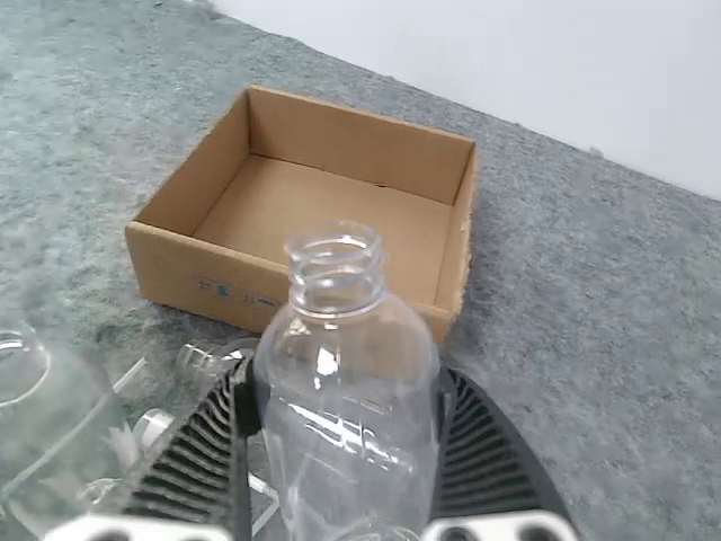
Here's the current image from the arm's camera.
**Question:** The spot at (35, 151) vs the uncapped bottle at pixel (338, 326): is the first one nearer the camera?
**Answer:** Nope

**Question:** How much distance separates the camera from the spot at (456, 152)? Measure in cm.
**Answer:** The distance between the lens and the spot at (456, 152) is 32.0 centimeters.

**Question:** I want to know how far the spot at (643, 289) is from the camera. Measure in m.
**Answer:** The estimated depth of the spot at (643, 289) from the camera is 0.319 meters.

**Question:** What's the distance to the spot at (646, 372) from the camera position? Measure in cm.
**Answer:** In camera coordinates, the spot at (646, 372) has a depth of 27.7 centimeters.

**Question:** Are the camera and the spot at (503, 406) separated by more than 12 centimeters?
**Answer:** Yep

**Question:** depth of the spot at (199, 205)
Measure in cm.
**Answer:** The distance from the camera to the spot at (199, 205) is 29.6 centimeters.

